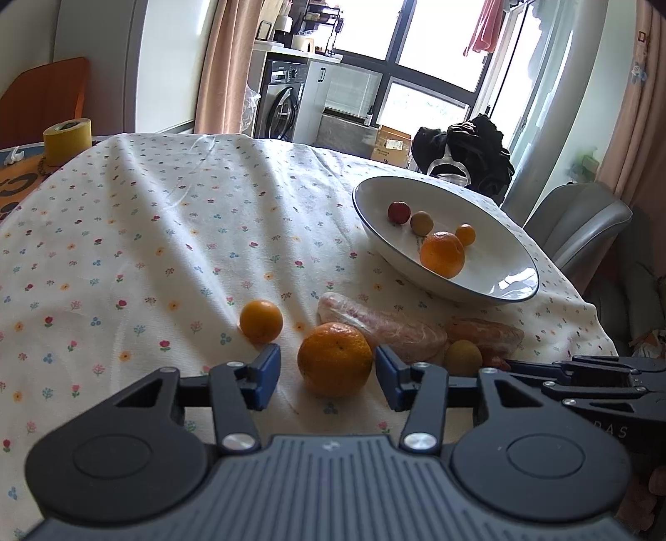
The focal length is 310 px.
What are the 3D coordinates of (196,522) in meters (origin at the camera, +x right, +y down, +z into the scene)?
(-0.022, 0.040, 0.035)

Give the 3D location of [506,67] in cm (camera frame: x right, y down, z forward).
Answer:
(123.7, -146.5, 151.8)

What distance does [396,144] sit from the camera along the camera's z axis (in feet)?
7.522

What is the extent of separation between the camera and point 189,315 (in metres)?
0.177

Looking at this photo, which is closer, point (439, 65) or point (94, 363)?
point (94, 363)

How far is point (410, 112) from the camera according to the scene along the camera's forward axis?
2.474m

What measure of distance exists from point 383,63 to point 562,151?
1920 mm

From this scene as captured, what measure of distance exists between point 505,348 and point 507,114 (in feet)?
6.642

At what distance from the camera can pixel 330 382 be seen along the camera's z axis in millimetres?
151

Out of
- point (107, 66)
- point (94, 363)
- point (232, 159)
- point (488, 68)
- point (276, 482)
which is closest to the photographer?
point (276, 482)

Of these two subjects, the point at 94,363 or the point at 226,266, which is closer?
the point at 94,363

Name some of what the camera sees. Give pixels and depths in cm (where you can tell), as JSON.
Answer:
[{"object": "grey chair", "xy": [578, 220], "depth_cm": 86.9}, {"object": "large orange", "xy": [335, 360], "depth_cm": 15.0}, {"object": "yellow tape roll", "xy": [67, 139]}]

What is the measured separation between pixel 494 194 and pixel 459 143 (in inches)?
9.86

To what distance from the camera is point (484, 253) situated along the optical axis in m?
0.325

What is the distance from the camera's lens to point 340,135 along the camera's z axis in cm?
263.3

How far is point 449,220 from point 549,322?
0.563 feet

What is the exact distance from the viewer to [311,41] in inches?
61.97

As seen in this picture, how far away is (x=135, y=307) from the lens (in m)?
0.170
